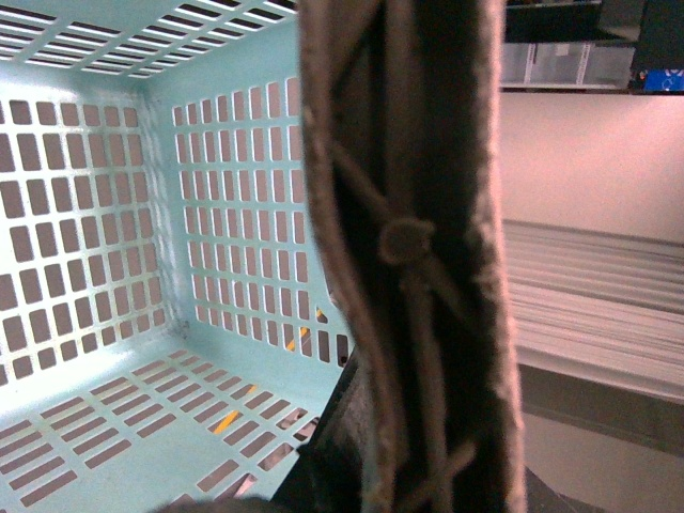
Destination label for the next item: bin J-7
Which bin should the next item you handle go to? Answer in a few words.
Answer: Bin J-7
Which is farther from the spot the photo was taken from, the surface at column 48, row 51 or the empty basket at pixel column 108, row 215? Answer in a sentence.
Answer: For the surface at column 48, row 51 versus the empty basket at pixel column 108, row 215, the deeper object is the empty basket at pixel column 108, row 215.
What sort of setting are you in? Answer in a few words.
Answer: Indoors, beside pale slatted surfaces
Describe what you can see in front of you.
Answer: A pale blue-green plastic basket with rows of rectangular holes fills much of the left side, and no items can be seen in it. A dark, blurry object with brown edges and a ribbed middle is very close to the camera and blocks the centre of the view. On the right there is a pale surface with a stack of horizontal ridges or slats.
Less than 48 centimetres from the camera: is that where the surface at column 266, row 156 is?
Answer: yes
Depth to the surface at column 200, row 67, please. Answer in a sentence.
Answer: Relative to the camera, the surface at column 200, row 67 sits at a depth of 26.8 centimetres.
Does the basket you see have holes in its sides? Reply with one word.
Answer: Yes
